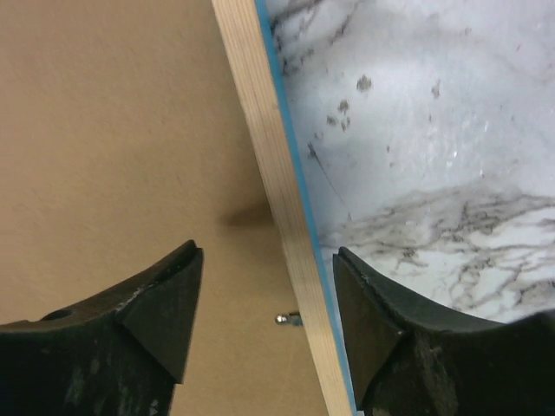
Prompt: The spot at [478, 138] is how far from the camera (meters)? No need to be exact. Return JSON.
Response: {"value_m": 0.14}

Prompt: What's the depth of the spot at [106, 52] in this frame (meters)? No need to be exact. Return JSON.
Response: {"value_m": 0.14}

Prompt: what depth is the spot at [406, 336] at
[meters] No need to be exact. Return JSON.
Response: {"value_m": 0.06}

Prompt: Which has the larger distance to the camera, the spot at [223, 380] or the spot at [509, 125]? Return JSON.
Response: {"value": "spot at [223, 380]"}

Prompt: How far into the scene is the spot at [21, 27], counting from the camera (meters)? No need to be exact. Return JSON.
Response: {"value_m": 0.14}

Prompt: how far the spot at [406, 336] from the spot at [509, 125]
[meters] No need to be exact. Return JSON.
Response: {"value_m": 0.12}

